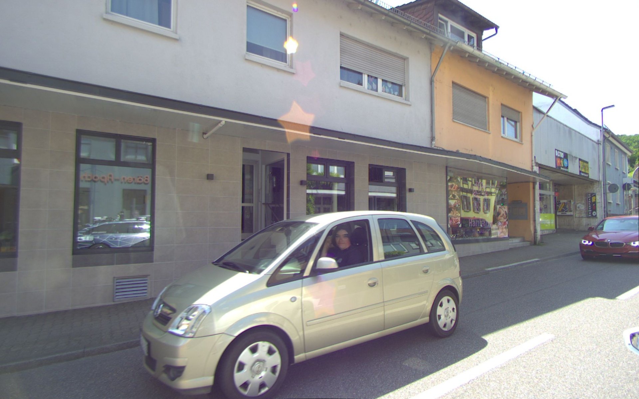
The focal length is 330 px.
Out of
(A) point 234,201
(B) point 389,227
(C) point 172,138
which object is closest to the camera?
(B) point 389,227

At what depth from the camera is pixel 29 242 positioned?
16.5 feet

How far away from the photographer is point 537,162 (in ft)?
52.2

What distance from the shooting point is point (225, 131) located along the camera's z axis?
21.9 ft

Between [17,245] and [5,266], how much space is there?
31 centimetres

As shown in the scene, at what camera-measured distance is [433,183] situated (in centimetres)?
1023

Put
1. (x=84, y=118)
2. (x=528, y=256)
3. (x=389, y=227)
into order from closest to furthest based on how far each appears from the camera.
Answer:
1. (x=389, y=227)
2. (x=84, y=118)
3. (x=528, y=256)

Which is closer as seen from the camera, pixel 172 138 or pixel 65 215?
pixel 65 215

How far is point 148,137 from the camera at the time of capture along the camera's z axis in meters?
6.05

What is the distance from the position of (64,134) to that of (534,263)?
39.8ft

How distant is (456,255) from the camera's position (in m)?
4.52

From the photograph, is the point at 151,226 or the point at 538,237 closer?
the point at 151,226

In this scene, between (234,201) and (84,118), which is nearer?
(84,118)

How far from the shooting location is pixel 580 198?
2308 centimetres

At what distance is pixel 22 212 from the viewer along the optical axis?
4965 mm

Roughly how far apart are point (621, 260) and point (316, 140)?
1009cm

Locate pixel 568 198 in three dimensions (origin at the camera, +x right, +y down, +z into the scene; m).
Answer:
(17.31, -0.25, 23.04)

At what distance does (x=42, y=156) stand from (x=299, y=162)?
4592 millimetres

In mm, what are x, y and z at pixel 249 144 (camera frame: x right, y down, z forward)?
(-1551, -1164, 6965)

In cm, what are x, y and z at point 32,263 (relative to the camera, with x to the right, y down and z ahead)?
(-444, 90, 502)

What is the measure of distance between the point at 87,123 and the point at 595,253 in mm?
15510

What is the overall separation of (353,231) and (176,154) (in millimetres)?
4086

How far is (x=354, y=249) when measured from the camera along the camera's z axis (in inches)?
170
